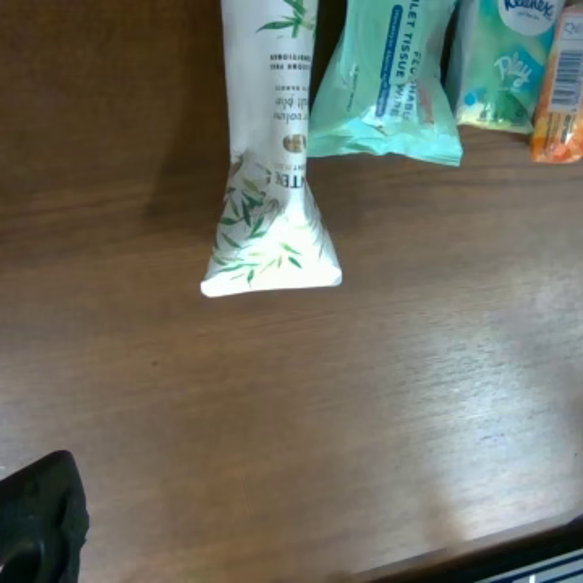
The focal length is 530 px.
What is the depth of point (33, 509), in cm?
7.9
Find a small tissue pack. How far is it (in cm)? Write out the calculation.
Position in the image: (514, 67)
Edge pixels: (453, 51), (546, 69)
Size in pixels = √((546 - 453)² + (69 - 51)²) = 95 px
Real size ≈ 5.0 cm
Depth = focal length · real size / size in pixels = 530 · 5.0 / 95 = 27.9 cm
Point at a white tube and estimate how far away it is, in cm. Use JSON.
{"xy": [271, 144], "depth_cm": 23.9}
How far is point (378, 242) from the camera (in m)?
0.322
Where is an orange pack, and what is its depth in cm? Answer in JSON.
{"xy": [565, 88], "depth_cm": 26.6}
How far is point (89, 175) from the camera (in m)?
0.267
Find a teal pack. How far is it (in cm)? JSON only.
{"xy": [394, 81], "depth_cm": 24.9}
